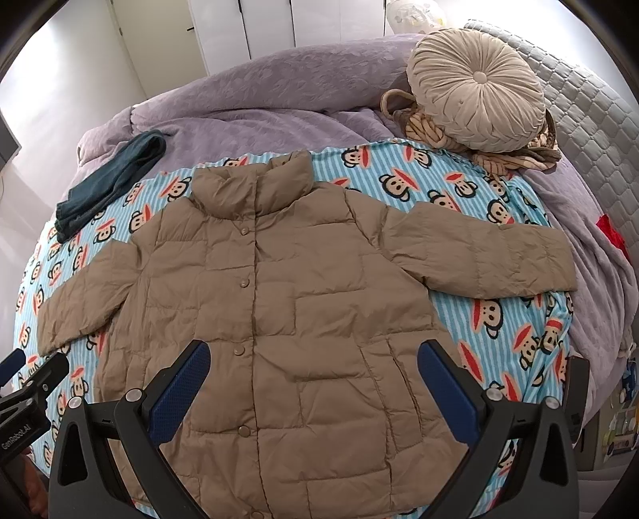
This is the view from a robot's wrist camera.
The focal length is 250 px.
Prompt: Is the spot at column 419, row 271 less than 52 cm away from where the picture was taken? Return a boolean.
Response: true

Prompt: Is the spot at column 403, row 125 less than 20 cm away from where the picture was taken? Return a boolean.
Response: false

Prompt: Is the spot at column 407, row 312 less than 16 cm away from where the picture was taken? Return a boolean.
Response: false

